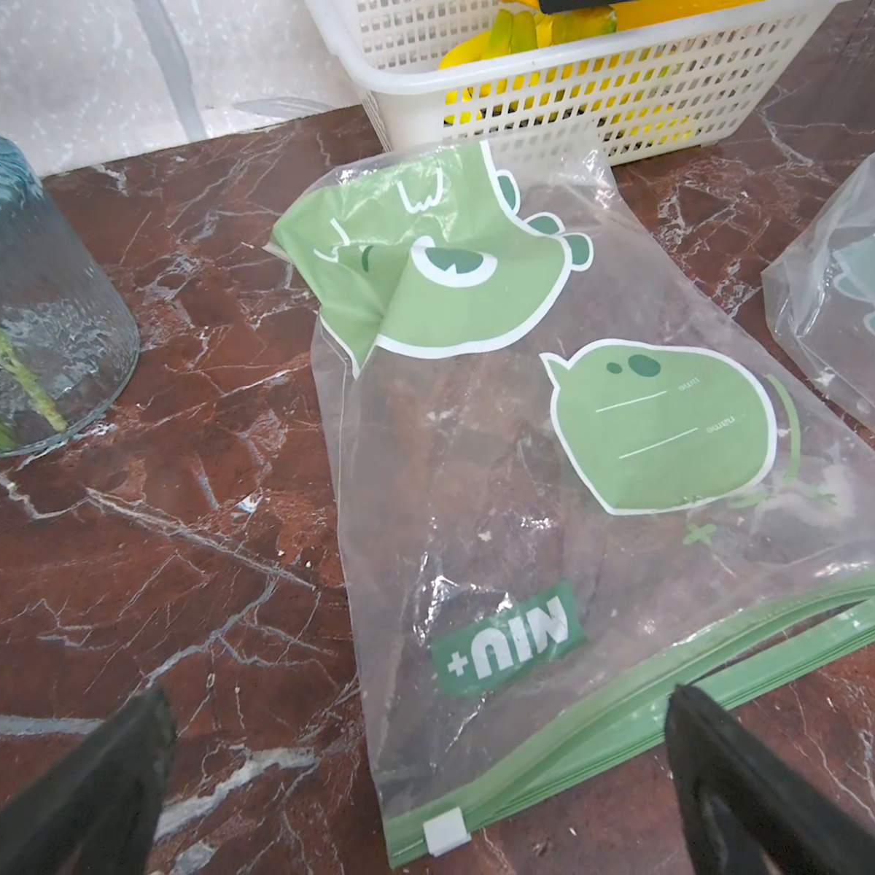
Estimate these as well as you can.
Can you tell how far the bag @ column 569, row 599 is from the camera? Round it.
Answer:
22 cm
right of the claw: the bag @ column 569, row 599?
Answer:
yes
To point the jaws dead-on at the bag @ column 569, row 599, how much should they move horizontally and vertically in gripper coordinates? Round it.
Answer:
7 cm right, then 7 cm down
